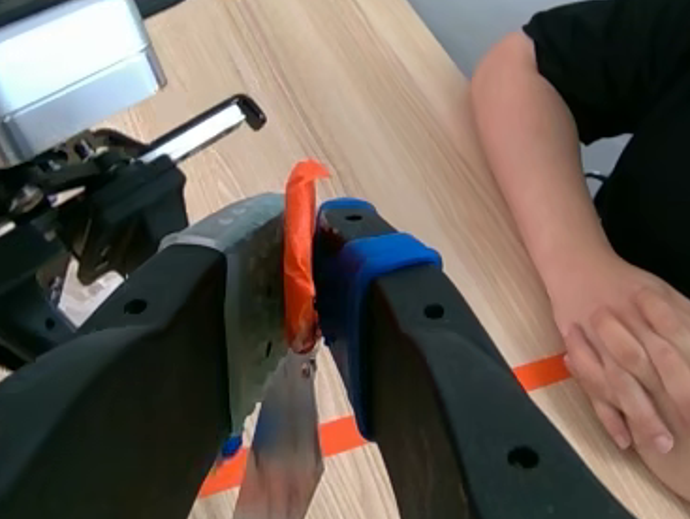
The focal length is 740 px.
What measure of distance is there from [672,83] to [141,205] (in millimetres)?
511

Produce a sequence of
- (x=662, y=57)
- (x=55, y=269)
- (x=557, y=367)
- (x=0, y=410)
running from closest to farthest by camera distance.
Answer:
(x=0, y=410) < (x=55, y=269) < (x=557, y=367) < (x=662, y=57)

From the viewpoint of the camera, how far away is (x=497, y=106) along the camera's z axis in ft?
2.163

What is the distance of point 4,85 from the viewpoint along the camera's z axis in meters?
0.163

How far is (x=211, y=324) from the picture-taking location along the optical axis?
0.104 m

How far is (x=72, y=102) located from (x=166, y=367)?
0.340ft

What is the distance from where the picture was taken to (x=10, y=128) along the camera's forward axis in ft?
0.546

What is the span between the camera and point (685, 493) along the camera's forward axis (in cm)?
49.5

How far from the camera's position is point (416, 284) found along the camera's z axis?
0.327 feet

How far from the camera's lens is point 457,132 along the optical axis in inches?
27.26

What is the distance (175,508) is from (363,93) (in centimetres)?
61.3

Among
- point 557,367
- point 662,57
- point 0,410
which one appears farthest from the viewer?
point 662,57

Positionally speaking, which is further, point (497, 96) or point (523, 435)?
point (497, 96)

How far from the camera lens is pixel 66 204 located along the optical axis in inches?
9.11

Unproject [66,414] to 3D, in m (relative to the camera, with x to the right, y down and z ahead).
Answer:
(-0.026, 0.014, 0.070)

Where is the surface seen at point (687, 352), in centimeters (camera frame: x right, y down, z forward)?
(22.4, 6.1, 47.6)

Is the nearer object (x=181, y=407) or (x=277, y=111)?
(x=181, y=407)

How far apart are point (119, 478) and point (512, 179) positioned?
0.578 metres

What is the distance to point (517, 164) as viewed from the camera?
2.049 feet

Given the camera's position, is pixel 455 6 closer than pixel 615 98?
No

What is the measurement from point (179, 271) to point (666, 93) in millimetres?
593

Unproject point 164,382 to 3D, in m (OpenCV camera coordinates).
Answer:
(-0.022, 0.015, 0.091)

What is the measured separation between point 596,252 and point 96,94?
18.29 inches
